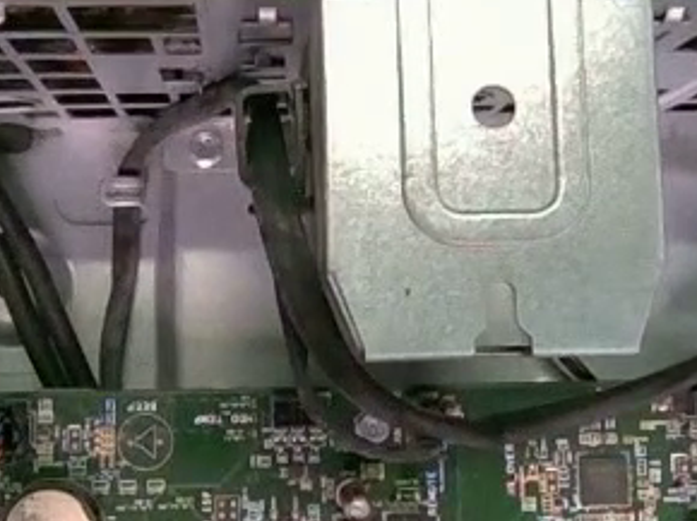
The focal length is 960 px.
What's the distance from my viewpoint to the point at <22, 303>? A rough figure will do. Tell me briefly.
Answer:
In camera coordinates, the point at <22, 303> has a depth of 22 cm.
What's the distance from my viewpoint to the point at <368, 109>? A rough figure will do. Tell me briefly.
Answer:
In camera coordinates, the point at <368, 109> has a depth of 14 cm.
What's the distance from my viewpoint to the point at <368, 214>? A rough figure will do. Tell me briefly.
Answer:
In camera coordinates, the point at <368, 214> has a depth of 13 cm.
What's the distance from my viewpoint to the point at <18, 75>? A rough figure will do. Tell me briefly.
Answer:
In camera coordinates, the point at <18, 75> has a depth of 18 cm.
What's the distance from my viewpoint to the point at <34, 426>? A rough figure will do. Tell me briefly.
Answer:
In camera coordinates, the point at <34, 426> has a depth of 21 cm.
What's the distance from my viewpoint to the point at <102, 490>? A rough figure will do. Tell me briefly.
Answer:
In camera coordinates, the point at <102, 490> has a depth of 21 cm.
